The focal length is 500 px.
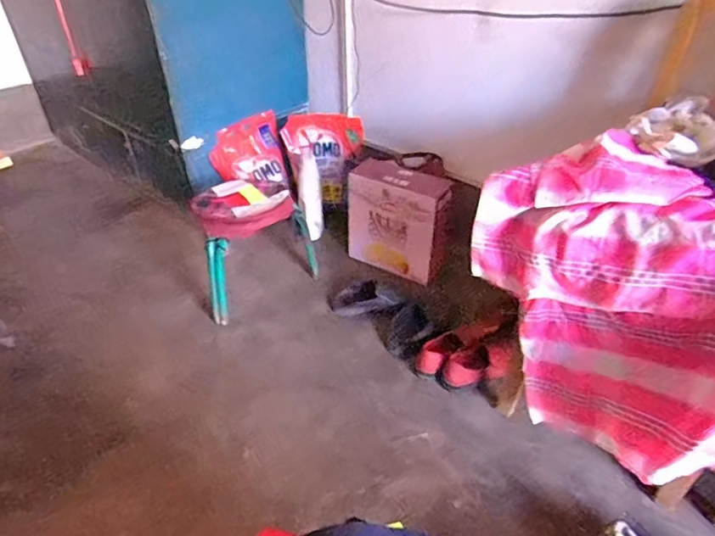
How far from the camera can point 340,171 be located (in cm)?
167.9

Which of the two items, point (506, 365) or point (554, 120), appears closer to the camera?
point (506, 365)

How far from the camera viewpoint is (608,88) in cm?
117.4

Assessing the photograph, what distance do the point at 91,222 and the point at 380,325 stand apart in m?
1.59

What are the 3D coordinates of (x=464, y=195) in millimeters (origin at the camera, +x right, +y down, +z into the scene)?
(325, -222, 1511)

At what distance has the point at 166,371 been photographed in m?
1.28

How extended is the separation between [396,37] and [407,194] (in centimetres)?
51.9

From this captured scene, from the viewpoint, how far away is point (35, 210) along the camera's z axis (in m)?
2.12

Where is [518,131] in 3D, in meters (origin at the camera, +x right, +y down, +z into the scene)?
(0.501, -0.424, 1.542)

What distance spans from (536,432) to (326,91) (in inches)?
50.18

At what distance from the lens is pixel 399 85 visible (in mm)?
1657

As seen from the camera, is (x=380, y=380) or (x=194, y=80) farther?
(x=194, y=80)

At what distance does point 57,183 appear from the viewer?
7.011 ft

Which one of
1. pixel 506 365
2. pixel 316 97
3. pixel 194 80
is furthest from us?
pixel 316 97

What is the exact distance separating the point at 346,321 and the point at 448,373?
0.34 m

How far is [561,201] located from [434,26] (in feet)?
2.82

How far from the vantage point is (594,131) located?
130.8 centimetres

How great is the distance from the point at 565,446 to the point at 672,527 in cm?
22.7

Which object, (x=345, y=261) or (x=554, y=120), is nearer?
(x=554, y=120)

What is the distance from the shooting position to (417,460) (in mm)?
1049

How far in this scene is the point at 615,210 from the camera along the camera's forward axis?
79.8 centimetres

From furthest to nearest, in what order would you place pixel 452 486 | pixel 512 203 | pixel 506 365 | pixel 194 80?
pixel 194 80, pixel 506 365, pixel 452 486, pixel 512 203

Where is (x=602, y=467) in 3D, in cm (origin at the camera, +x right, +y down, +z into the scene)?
(50.4, 41.1, 101.8)
